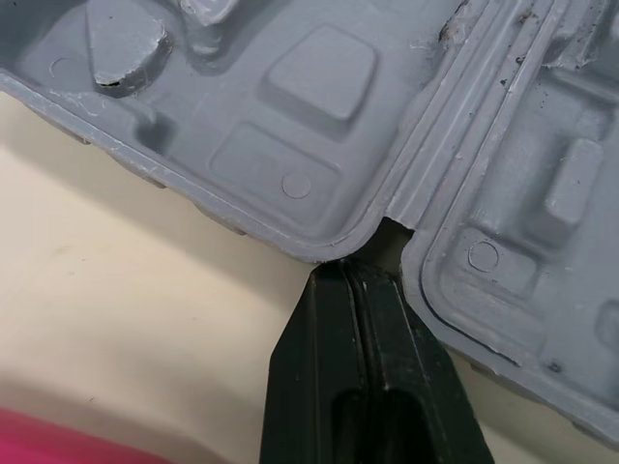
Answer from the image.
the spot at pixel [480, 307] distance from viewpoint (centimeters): 9.1
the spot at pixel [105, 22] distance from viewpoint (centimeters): 10.8
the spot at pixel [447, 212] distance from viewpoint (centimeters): 8.4
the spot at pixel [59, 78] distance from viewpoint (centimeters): 10.2
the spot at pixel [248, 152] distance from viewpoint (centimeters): 10.8
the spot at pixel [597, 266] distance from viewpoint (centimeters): 10.1
